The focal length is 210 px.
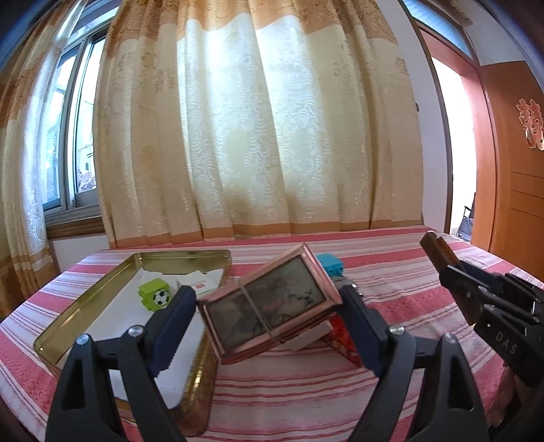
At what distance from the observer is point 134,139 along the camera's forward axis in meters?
0.45

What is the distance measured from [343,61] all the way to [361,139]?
0.26m

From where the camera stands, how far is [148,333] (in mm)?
69

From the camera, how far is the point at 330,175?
539 mm

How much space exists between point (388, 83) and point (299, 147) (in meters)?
0.40

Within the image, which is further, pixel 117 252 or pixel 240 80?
pixel 117 252

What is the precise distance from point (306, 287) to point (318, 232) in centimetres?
51.4

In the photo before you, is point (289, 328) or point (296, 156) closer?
point (289, 328)

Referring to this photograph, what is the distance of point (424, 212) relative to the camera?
2.167 ft

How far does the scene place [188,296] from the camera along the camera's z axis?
10.2 cm

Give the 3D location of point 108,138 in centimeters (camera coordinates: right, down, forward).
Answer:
(-47.0, -28.0, 43.8)

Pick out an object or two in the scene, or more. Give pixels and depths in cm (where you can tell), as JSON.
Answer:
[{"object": "copper-framed picture box", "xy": [269, 306], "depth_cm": 10.1}, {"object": "green soccer cube", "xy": [155, 294], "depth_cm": 24.9}, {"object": "open gold tin tray", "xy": [85, 320]}, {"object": "striped red-and-white bed", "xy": [289, 384], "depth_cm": 14.9}]

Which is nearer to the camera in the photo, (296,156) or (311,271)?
(311,271)

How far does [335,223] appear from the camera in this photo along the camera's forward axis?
59.3 cm

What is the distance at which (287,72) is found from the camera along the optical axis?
0.45m

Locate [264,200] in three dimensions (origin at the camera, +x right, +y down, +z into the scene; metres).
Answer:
(-0.005, -0.086, 0.547)

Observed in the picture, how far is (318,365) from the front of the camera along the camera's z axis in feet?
0.55

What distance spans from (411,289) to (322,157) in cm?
39.4
